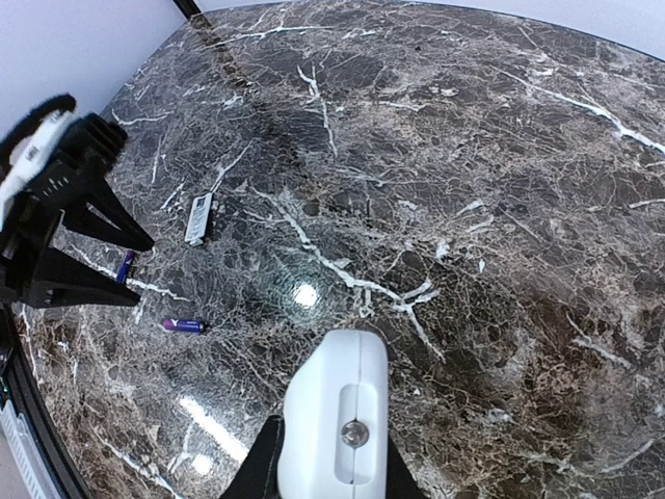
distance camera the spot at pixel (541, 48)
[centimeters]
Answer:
Approx. 28.9 cm.
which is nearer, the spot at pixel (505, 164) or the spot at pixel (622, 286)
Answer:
The spot at pixel (622, 286).
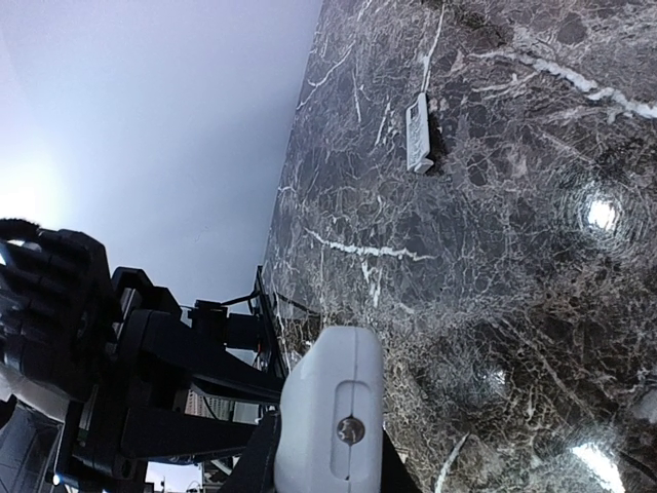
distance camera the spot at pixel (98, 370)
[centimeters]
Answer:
Approx. 11.3 cm.
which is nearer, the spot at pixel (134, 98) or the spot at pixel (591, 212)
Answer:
The spot at pixel (591, 212).
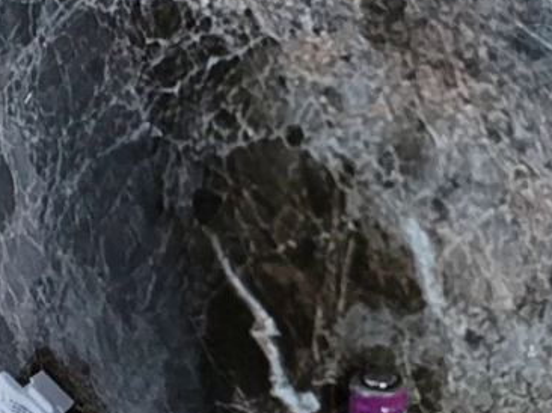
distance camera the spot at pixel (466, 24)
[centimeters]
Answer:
Approx. 7.8 cm.
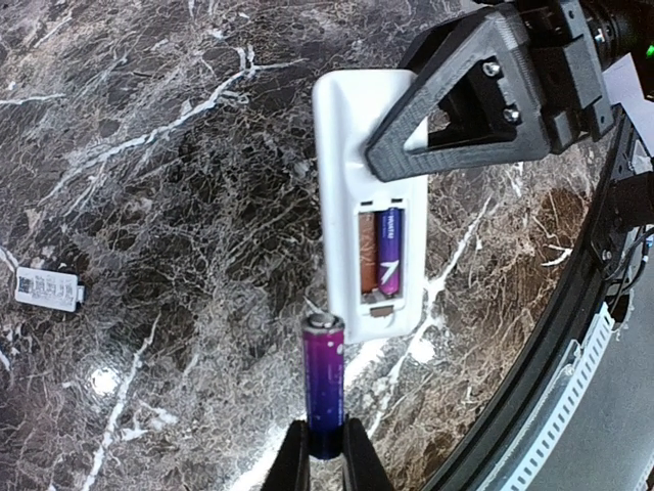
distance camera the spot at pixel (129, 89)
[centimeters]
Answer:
Approx. 21.9 cm.
